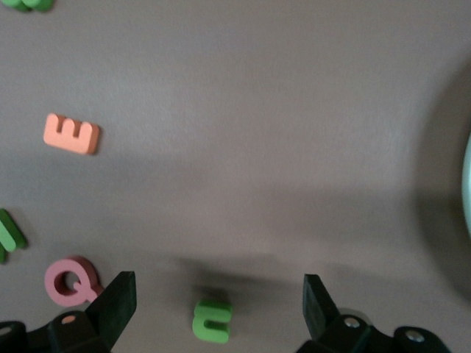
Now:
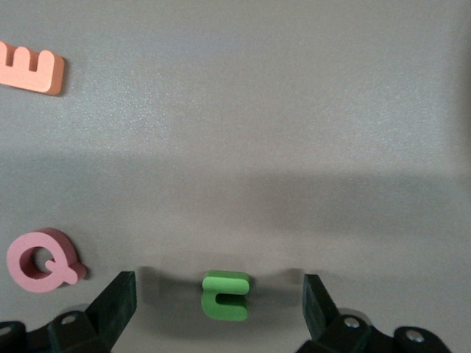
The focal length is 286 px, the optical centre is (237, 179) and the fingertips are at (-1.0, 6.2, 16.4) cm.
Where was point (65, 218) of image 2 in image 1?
[90, 248]
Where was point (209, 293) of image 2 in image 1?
[198, 319]
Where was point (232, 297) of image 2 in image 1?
[217, 323]
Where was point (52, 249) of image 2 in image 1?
[79, 273]
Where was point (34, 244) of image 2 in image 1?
[65, 269]
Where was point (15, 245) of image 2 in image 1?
[51, 269]
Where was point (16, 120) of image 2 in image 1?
[60, 173]
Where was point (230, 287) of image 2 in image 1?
[217, 315]
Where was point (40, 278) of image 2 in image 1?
[68, 295]
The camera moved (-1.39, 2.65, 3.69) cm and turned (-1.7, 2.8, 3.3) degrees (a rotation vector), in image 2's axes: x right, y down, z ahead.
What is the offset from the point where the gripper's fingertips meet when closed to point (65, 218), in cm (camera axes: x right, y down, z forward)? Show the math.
Same point in image 1: (90, 248)
Lens distortion: small
With the camera's turn undone = (90, 248) rotated by (1.7, -2.8, -3.3) degrees = (77, 250)
Parallax in y = 250 - 218 = 32 px
Pixels from centre = 250 - 179 = 71 px
Depth = (focal length * move down - pixels from centre * move ahead) / parallax = (286 * 2.65 - 71 * 3.69) / 32 = (757.9 - 261.99) / 32 = 495.91 / 32 = 15.5 cm
Right of the camera = (x - centre x) * depth / focal length = (65 - 237) * 15.5 / 286 = -9.3 cm
Down from the camera = (y - centre y) * depth / focal length = (218 - 179) * 15.5 / 286 = 2.1 cm
Offset = (right, down, depth) - fingertips = (-9.3, 2.1, 15.5) - (-1.0, 6.2, 16.4) = (-8.3, -4.1, -0.9) cm
Would closing now pinch that exact spot? no
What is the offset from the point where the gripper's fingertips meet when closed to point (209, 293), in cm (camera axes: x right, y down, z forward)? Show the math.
Same point in image 1: (198, 319)
Lens distortion: small
With the camera's turn undone = (198, 319) rotated by (1.7, -2.8, -3.3) degrees = (192, 312)
Parallax in y = 312 - 293 = 19 px
Pixels from centre = 312 - 179 = 133 px
Depth = (focal length * move down - pixels from centre * move ahead) / parallax = (286 * 2.65 - 133 * 3.69) / 19 = (757.9 - 490.77) / 19 = 267.13 / 19 = 14.1 cm
Right of the camera = (x - centre x) * depth / focal length = (209 - 237) * 14.1 / 286 = -1.4 cm
Down from the camera = (y - centre y) * depth / focal length = (293 - 179) * 14.1 / 286 = 5.6 cm
Offset = (right, down, depth) - fingertips = (-1.4, 5.6, 14.1) - (-1.0, 6.2, 16.4) = (-0.4, -0.6, -2.3) cm
Would closing now pinch that exact spot? yes
